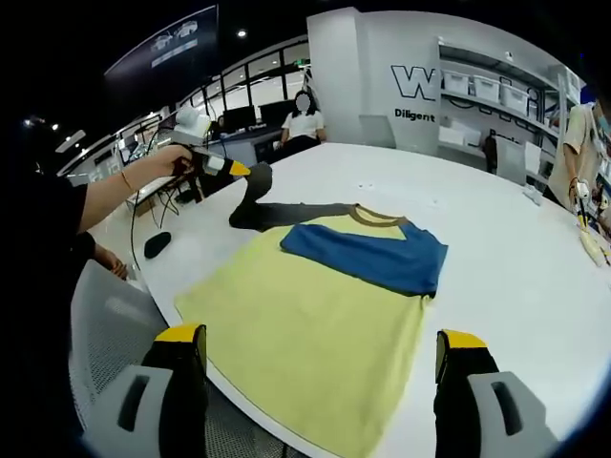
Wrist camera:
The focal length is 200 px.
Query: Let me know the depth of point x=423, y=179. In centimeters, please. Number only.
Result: 61.4
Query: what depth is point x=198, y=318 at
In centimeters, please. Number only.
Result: 26.3
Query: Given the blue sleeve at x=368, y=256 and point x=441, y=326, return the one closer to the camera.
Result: point x=441, y=326
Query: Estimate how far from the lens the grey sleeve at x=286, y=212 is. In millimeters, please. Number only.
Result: 490
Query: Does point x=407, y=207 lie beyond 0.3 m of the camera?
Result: Yes
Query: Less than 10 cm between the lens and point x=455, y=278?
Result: No
